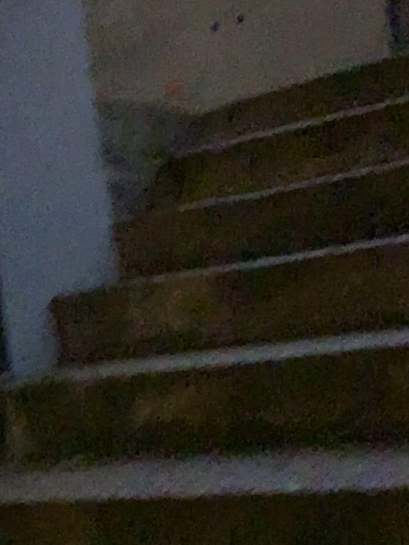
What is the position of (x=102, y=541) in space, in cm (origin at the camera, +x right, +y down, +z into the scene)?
(-17, 45, 186)

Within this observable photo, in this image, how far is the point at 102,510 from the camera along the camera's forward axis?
1888mm

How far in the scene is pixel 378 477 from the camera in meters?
1.66

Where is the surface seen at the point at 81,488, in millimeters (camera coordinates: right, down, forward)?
(-220, 389, 2015)

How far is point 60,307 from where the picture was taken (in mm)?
2648

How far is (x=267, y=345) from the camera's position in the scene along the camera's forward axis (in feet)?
7.11

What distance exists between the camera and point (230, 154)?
319 centimetres

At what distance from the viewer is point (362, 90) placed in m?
3.12

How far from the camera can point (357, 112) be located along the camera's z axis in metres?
3.04

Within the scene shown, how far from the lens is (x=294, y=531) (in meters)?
1.68

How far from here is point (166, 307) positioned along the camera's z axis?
2.52 meters
